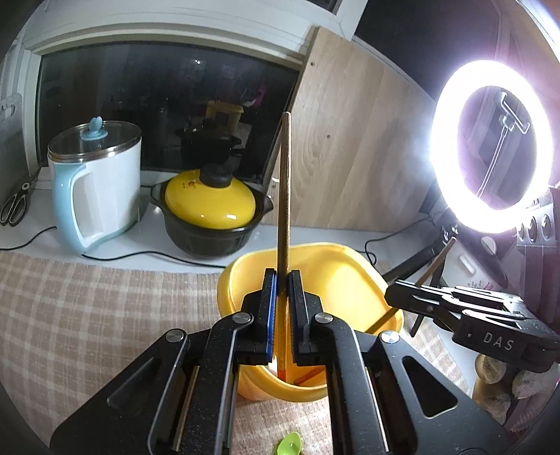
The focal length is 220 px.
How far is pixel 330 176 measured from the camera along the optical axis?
17.35 inches

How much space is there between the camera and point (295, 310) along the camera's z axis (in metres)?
0.083

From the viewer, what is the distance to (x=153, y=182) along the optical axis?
405 mm

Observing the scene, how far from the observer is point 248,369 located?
0.098 meters

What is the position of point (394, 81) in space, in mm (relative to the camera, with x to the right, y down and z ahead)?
(255, -317, 358)

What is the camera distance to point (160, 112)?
0.350 m

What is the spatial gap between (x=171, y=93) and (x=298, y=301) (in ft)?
1.446

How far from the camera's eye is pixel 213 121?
0.403 metres

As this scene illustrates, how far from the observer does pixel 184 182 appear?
11.49 inches

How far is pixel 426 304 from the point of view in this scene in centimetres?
11.5

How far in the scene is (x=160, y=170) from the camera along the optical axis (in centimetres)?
42.5

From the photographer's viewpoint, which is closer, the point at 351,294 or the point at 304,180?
the point at 351,294

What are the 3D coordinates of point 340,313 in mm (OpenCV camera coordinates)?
(61, 92, 200)

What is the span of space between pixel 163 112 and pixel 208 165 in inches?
7.81

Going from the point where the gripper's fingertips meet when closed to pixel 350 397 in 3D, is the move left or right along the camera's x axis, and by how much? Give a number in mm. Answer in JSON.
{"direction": "right", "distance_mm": 19}

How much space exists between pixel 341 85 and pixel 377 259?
397 millimetres

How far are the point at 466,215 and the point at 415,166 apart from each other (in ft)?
1.115

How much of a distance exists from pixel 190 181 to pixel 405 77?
1.974 feet

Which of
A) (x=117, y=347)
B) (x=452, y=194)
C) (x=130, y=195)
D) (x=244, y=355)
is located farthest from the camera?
(x=130, y=195)

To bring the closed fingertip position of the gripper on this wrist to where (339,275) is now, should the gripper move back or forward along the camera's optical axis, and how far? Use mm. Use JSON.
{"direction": "forward", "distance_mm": 83}

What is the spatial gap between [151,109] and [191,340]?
448 millimetres

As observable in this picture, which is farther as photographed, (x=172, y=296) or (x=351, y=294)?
(x=172, y=296)

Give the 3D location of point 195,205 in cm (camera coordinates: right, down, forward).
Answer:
(-11.3, -2.2, 27.2)

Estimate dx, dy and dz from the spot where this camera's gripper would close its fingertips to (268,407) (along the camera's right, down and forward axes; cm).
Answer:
(-1.3, 16.8, 4.1)

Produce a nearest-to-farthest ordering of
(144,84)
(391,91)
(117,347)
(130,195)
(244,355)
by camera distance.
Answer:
(244,355), (117,347), (130,195), (144,84), (391,91)

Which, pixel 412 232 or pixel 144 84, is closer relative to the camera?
pixel 144 84

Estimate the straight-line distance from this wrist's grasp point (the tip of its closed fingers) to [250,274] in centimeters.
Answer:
3.4
